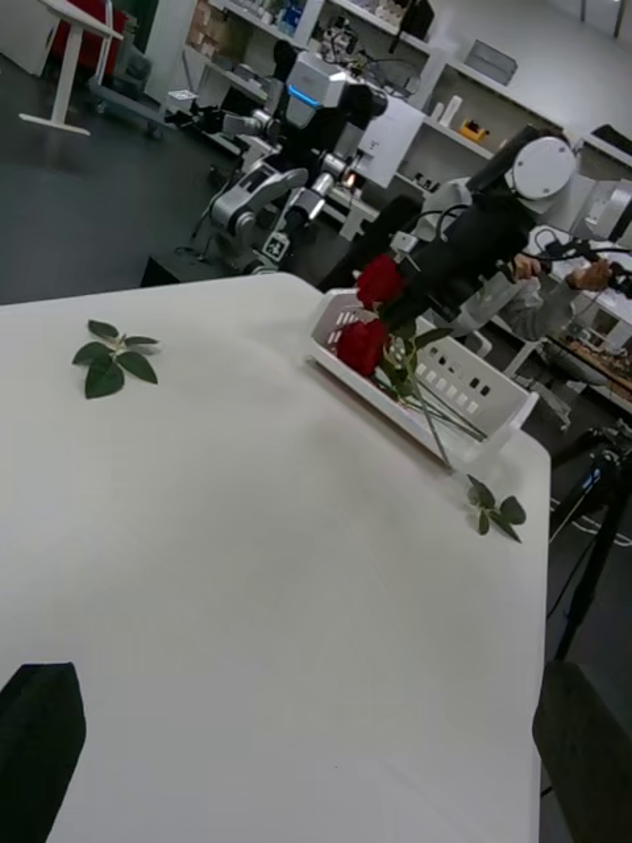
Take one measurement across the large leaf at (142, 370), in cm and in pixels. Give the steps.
True span ≈ 5.5 cm
Edges: (125, 353), (156, 384)
Span in the image = √((156 − 125)² + (384 − 353)²) = 44 px
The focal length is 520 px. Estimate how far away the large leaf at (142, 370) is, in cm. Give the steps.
Distance = focal length × true span ÷ span in the image = 520 × 5.5 ÷ 44 = 65.0 cm
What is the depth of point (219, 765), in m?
0.326
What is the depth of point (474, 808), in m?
0.386
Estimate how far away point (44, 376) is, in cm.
53.7
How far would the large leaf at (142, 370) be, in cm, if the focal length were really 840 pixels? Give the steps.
Distance = focal length × true span ÷ span in the image = 840 × 5.5 ÷ 44 = 105.0 cm
